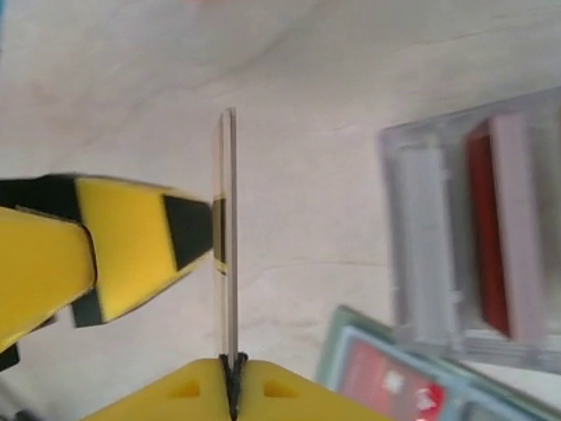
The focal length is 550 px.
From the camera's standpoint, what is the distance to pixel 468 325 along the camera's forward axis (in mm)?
243

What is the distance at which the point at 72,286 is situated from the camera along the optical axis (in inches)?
4.68

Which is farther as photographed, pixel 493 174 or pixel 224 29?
pixel 224 29

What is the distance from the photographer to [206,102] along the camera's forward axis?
1.322 feet

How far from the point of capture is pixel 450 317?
0.767 feet

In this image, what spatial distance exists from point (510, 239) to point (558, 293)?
72 millimetres

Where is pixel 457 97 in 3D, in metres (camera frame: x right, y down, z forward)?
(0.090, -0.058, 0.287)

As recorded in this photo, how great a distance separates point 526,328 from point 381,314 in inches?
4.57

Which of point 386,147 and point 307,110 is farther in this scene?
point 307,110

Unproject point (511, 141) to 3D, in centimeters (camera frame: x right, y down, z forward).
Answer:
(8.5, -2.6, 20.8)

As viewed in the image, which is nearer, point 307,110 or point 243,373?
point 243,373

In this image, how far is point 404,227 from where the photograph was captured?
9.92 inches

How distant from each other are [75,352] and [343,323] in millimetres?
309

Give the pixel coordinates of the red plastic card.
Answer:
(392, 385)

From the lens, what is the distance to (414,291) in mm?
243

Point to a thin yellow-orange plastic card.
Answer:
[229,216]

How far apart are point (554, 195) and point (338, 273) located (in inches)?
4.89

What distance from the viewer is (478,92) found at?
0.281 metres

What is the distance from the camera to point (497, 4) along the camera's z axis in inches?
10.77
